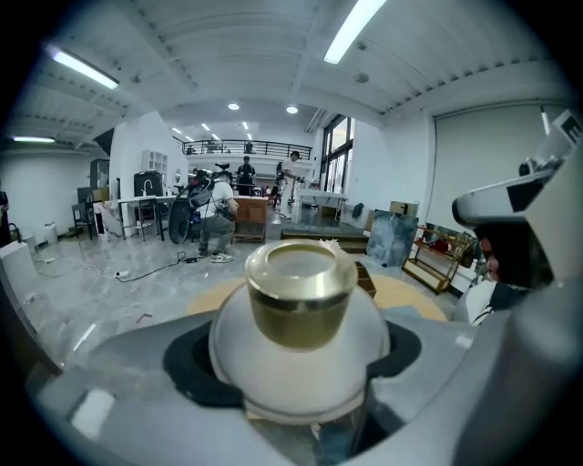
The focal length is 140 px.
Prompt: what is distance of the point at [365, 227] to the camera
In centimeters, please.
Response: 272.2 cm.

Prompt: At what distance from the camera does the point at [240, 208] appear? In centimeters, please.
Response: 191.1 cm.

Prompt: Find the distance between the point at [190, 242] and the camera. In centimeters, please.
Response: 191.1 cm.

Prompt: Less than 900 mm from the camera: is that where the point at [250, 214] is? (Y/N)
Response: N.

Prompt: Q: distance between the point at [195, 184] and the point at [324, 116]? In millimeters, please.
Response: 5562 mm.

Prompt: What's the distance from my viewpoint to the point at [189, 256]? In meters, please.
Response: 1.519 m.

